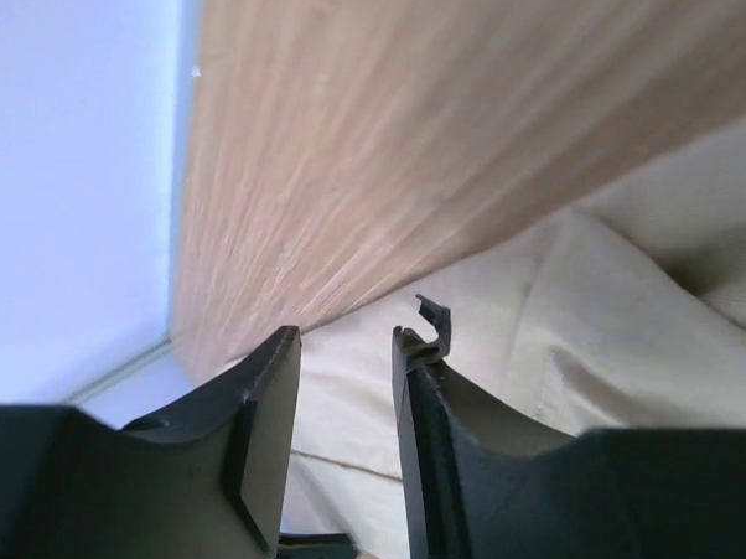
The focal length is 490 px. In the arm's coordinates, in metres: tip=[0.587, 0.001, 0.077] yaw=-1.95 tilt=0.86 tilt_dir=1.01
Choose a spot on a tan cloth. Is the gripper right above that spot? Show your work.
Tan cloth: pixel (606, 317)
Going straight down, the gripper lands at: (458, 259)
Gap right in the picture: about 0.053 m
Gap up in the picture: about 0.011 m (measured in the arm's xy plane; from this camera angle, the point appears below the landing spot)
Picture right, in the arm's axes = (cos(yaw), sin(yaw)) = (cos(-1.95), sin(-1.95)) = (-0.370, -0.929)
Picture up, in the arm's axes = (-sin(yaw), cos(yaw)) = (0.929, -0.370)
Move = gap right * picture right + gap up * picture up = 0.053 * (-0.370, -0.929) + 0.011 * (0.929, -0.370) = (-0.009, -0.053) m
New position = tip + move = (0.587, 0.001) + (-0.009, -0.053) = (0.578, -0.052) m
Length of the move = sqrt((-0.009)^2 + (-0.053)^2) = 0.054 m
Lined up (within 0.02 m)? 0.054 >= 0.02, so no
